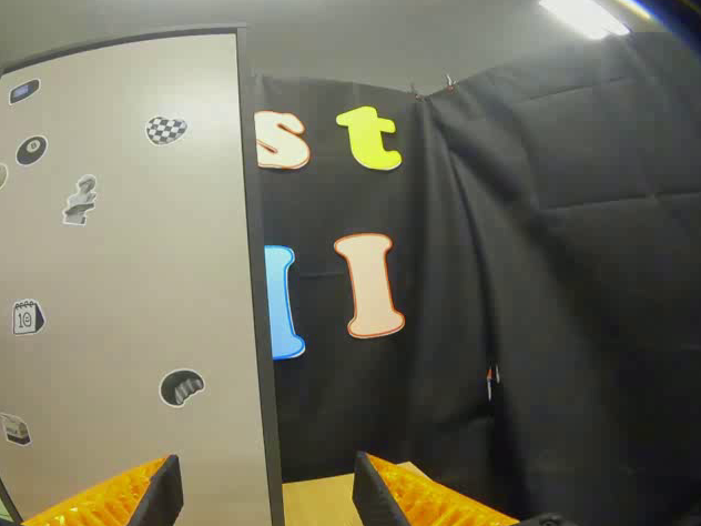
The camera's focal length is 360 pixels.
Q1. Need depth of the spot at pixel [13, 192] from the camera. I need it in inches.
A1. 10.4 inches

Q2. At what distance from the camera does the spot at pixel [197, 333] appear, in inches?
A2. 12.6 inches

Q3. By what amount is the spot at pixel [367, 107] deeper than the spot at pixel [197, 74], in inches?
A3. 33.0 inches

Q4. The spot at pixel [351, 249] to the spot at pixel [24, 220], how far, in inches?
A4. 33.1 inches

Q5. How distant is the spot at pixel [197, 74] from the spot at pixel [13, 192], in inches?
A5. 10.8 inches

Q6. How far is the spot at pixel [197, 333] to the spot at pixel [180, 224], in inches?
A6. 5.0 inches

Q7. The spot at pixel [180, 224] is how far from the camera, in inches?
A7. 12.9 inches

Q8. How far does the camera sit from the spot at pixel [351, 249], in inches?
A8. 40.6 inches

